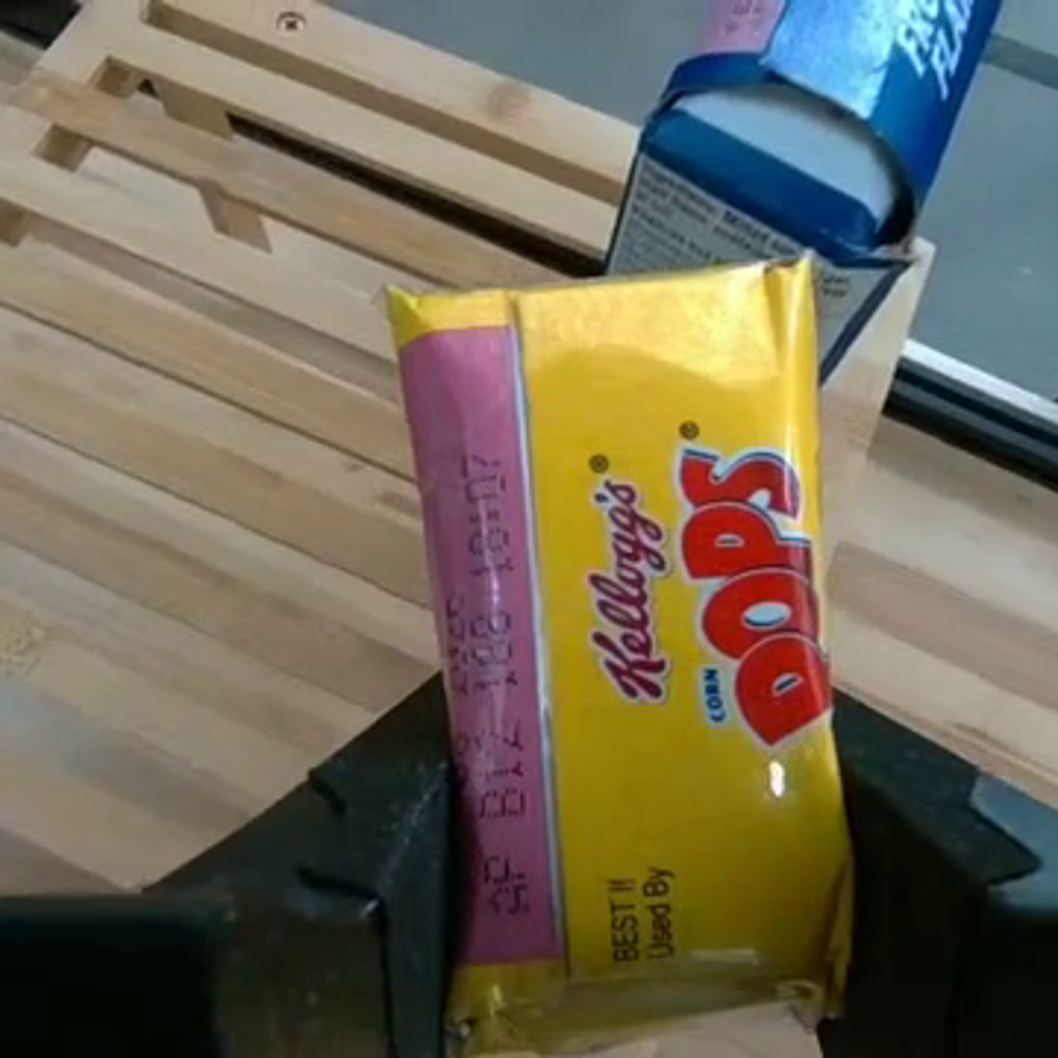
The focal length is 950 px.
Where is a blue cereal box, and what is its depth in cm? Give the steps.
Pixel: (800, 127)
Edge pixels: (663, 100), (927, 190)
Apparent span = √((927 − 663)² + (190 − 100)²) = 279 px
Actual span ≈ 3.5 cm
Depth = focal length × actual span / apparent span = 950 × 3.5 / 279 = 11.9 cm
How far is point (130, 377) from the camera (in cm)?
24.0
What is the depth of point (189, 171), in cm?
25.9
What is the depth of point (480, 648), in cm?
8.1
